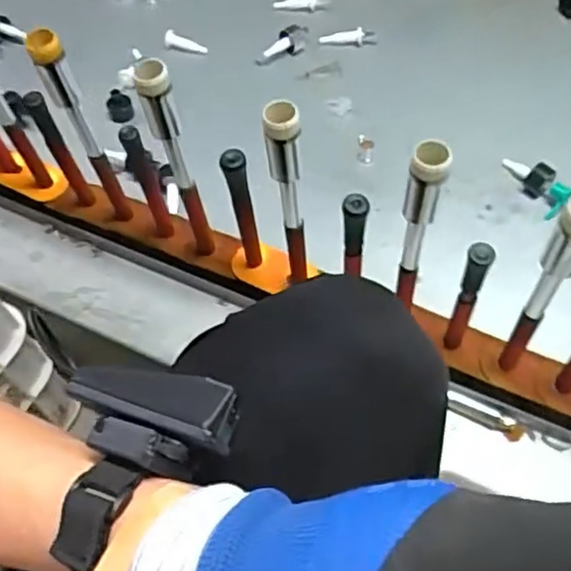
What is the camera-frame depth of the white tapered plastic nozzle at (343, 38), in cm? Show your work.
Opposite edges: (321, 45), (374, 33)
Actual size across the line of sight ≈ 7.0 cm
Apparent size = sqrt((374 - 321)^2 + (45 - 33)^2) = 54 px
Focal length ≈ 640 px
Depth = focal length * actual size / apparent size = 640 * 7.0 / 54 = 83.0 cm
